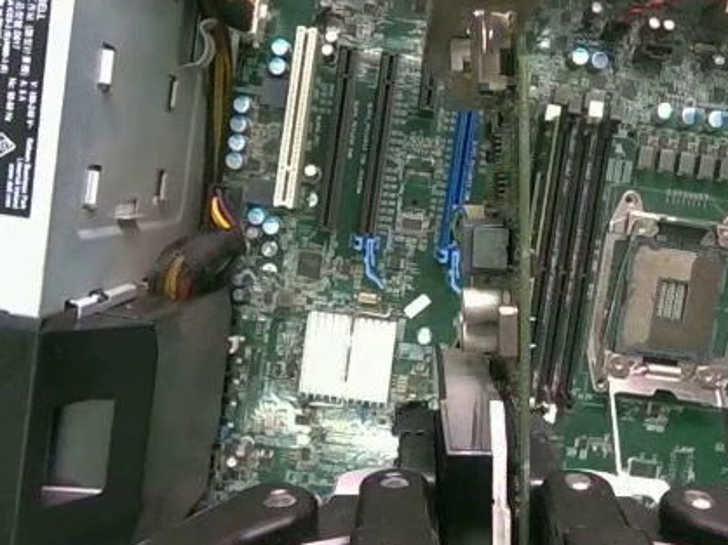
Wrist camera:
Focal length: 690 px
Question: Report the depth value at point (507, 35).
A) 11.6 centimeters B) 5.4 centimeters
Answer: A) 11.6 centimeters

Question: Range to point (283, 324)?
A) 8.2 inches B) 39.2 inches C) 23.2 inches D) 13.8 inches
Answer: D) 13.8 inches

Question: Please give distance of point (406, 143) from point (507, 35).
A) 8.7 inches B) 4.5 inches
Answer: A) 8.7 inches

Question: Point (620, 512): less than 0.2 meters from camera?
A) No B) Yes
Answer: B) Yes

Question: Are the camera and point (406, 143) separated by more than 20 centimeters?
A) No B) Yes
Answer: B) Yes

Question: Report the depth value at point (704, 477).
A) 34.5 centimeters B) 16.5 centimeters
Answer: A) 34.5 centimeters

